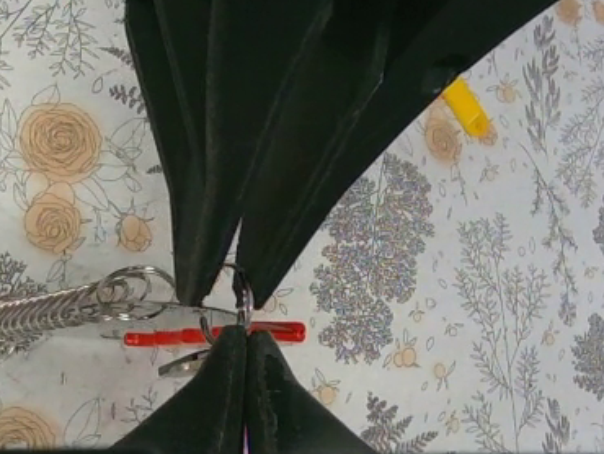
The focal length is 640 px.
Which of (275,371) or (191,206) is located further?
(191,206)

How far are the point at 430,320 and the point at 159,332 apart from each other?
0.556 feet

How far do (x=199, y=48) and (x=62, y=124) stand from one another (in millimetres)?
186

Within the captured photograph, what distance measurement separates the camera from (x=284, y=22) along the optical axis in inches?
4.28

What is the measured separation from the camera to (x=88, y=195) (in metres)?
0.304

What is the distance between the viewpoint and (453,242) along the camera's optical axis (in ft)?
1.343

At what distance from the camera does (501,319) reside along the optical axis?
0.418m

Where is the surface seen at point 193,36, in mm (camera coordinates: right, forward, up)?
(-24, 144, 42)

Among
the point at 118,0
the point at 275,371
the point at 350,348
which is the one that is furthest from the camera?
the point at 350,348

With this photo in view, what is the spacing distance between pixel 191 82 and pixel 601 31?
46.7 cm

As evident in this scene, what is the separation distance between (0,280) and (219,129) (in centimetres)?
20.0

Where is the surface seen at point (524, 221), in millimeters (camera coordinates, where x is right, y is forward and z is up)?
(149, 443, 3)

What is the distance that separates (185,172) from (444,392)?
0.279 m

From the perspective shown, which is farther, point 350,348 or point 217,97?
point 350,348

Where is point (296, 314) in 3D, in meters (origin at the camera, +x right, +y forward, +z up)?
(-0.004, 0.347, -0.048)

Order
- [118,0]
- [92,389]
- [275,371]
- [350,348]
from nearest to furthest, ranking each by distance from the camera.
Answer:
[275,371], [92,389], [118,0], [350,348]

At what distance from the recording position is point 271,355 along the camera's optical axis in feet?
0.399

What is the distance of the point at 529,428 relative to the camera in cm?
41.3

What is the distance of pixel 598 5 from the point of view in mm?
522

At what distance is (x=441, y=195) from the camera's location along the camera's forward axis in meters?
0.411

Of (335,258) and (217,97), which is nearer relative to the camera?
(217,97)

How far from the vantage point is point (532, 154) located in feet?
1.500

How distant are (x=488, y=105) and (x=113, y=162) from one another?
0.260m
